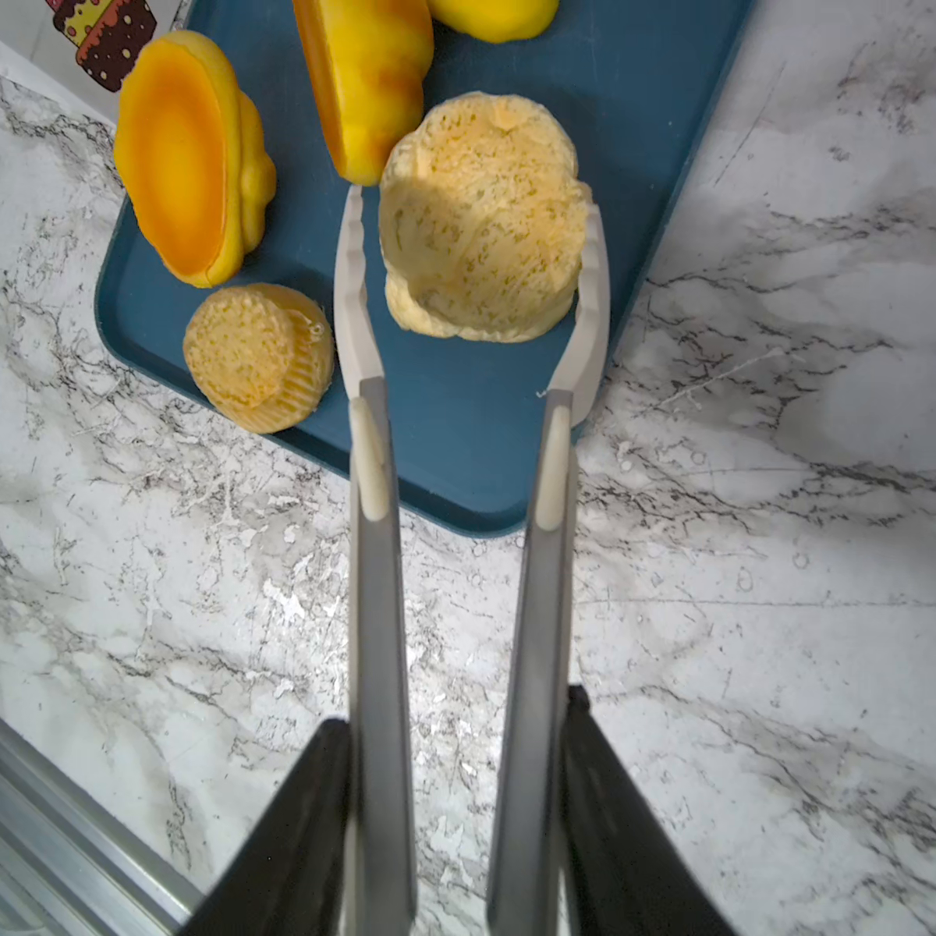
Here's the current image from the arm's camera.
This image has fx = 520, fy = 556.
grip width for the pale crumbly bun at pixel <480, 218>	7.2 cm
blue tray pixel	<452, 429>
